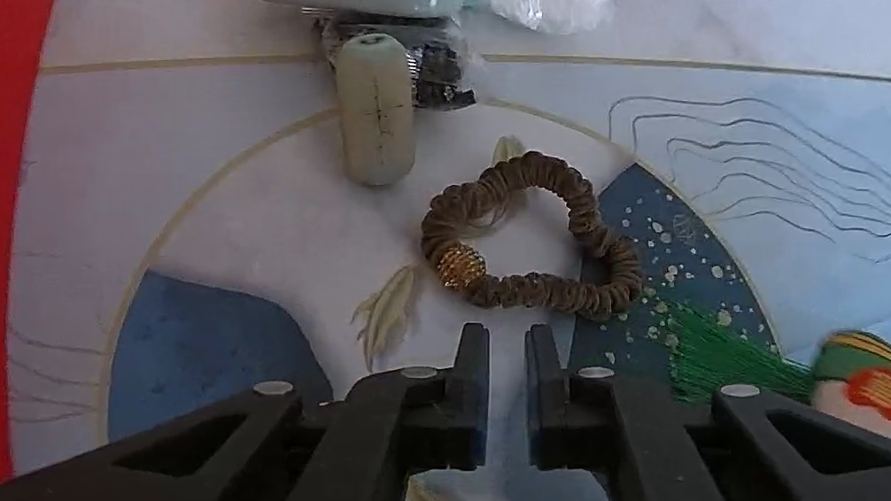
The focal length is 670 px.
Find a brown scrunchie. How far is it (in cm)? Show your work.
Location: (456, 204)
Endpoints: (478, 178), (570, 312)
Apparent size = √((570 − 478)² + (312 − 178)²) = 163 px
Actual size ≈ 5.8 cm
Distance from the camera = focal length × actual size / apparent size = 670 × 5.8 / 163 = 23.8 cm
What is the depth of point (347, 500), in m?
0.065
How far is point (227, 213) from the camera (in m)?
0.209
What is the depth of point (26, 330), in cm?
16.5
